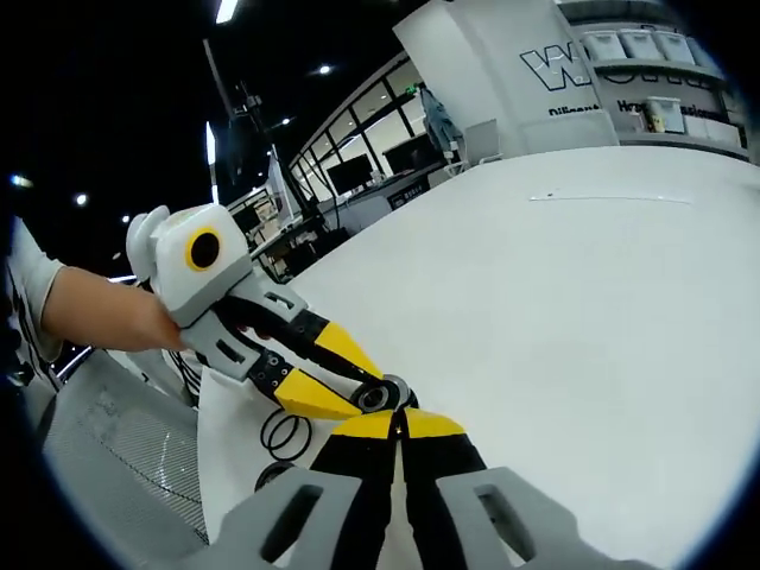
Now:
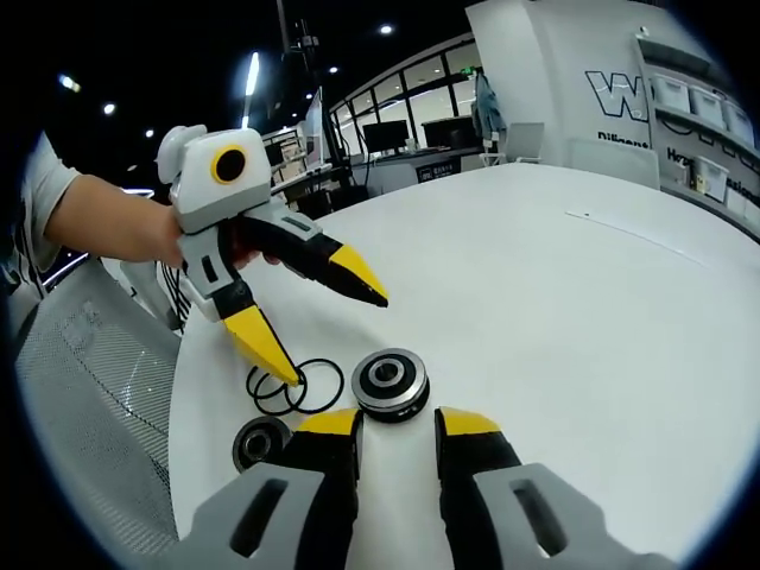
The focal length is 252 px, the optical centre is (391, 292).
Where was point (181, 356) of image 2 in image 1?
[200, 428]
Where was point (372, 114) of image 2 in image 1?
[333, 156]
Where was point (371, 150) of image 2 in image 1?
[340, 191]
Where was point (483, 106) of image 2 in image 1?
[435, 119]
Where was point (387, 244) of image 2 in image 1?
[367, 280]
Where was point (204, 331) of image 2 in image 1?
[217, 400]
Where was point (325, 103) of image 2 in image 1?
[283, 159]
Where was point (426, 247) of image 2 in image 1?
[403, 274]
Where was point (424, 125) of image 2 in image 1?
[385, 153]
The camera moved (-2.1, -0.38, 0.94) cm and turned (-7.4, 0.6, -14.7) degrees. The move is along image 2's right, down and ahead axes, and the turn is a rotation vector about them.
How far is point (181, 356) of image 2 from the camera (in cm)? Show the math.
Same point in image 1: (200, 428)
Lens distortion: too large to triangulate
Estimated depth ≈ 21.8 cm
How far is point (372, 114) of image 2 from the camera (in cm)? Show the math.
Same point in image 1: (333, 156)
Lens distortion: too large to triangulate
Estimated depth ≈ 383.7 cm
